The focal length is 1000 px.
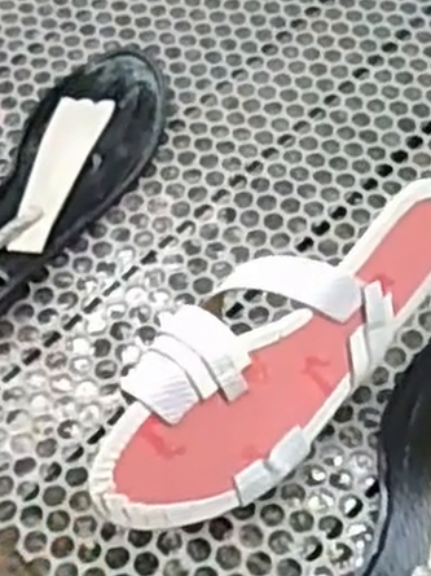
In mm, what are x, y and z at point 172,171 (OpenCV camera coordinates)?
(-28, -76, 646)

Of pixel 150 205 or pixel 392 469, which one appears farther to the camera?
pixel 150 205

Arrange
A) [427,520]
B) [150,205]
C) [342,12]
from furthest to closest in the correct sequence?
[342,12] > [150,205] > [427,520]

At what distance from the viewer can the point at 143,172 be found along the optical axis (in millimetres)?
645

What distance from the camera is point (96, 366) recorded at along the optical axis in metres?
0.58

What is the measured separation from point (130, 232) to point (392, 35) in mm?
236

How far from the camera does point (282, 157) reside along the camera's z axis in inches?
25.17

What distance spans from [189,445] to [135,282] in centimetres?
15.1

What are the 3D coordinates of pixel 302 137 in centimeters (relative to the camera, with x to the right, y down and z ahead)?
(5.7, -9.8, 64.9)

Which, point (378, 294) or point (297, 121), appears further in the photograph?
point (297, 121)

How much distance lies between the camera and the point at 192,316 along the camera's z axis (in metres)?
0.50

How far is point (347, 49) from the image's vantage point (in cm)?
68.9

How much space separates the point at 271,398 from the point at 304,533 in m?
0.07

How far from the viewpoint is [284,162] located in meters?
0.64

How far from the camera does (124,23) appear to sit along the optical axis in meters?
0.72

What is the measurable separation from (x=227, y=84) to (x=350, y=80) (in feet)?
0.28

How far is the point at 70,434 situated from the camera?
21.89 inches

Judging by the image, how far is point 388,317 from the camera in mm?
523

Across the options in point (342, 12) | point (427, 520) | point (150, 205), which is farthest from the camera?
point (342, 12)

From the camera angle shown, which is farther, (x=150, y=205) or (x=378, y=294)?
(x=150, y=205)

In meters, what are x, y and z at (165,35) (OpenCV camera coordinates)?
(-0.036, -0.181, 0.712)

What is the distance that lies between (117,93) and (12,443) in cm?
25.4

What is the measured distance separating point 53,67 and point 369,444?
1.160ft
